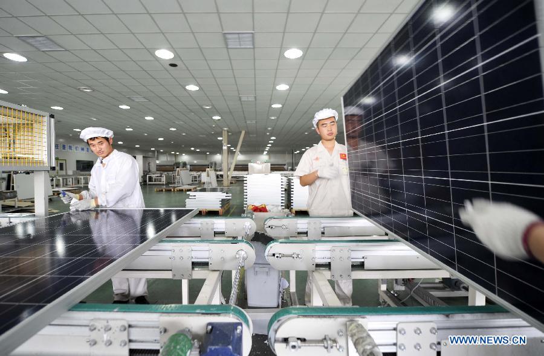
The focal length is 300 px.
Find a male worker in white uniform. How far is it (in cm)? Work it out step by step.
Location: (327, 184)
Endpoints: (323, 108), (343, 304)
Size in the image = sqrt((343 - 323)^2 + (304 - 108)^2) = 197 px
Real size: about 180.9 cm
Distance = focal length * real size / size in the image = 300 * 180.9 / 197 = 275.5 cm
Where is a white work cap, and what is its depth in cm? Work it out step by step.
Location: (95, 133)
Endpoints: (79, 134), (112, 131)
Size in the image = sqrt((112 - 79)^2 + (134 - 131)^2) = 33 px
Real size: about 33.7 cm
Distance = focal length * real size / size in the image = 300 * 33.7 / 33 = 306.4 cm
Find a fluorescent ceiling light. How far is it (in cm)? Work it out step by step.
Location: (41, 43)
Endpoints: (17, 36), (64, 49)
Size in the image = sqrt((64 - 17)^2 + (49 - 36)^2) = 49 px
Real size: about 73.4 cm
Distance = focal length * real size / size in the image = 300 * 73.4 / 49 = 449.4 cm
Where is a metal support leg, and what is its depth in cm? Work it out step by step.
Location: (41, 193)
Endpoints: (41, 171), (41, 216)
Size in the image = 216 - 171 = 45 px
Real size: about 35.8 cm
Distance = focal length * real size / size in the image = 300 * 35.8 / 45 = 238.7 cm
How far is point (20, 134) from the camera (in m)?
2.28
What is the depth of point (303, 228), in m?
2.27
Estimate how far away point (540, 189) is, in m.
0.93
